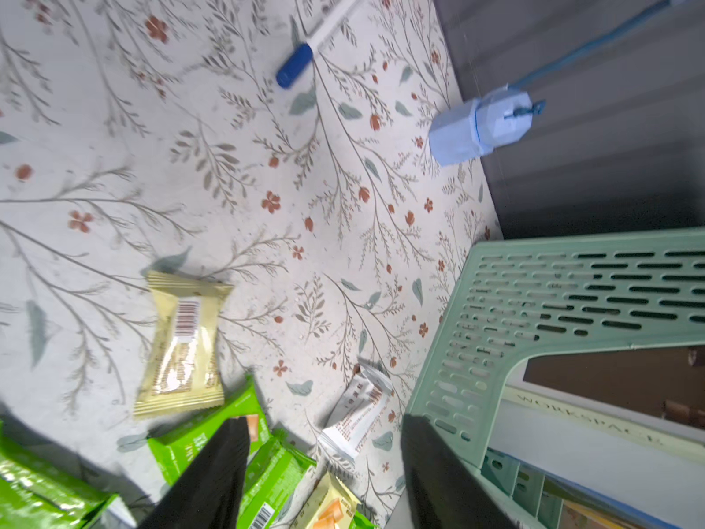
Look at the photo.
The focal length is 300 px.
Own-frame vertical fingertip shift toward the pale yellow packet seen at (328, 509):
down
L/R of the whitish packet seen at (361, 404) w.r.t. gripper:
right
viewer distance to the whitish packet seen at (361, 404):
28 cm
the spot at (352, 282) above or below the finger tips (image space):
above
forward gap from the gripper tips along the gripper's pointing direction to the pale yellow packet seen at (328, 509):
8 cm
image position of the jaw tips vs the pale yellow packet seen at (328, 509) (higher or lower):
higher
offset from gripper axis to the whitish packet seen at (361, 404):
4 cm right, 15 cm down
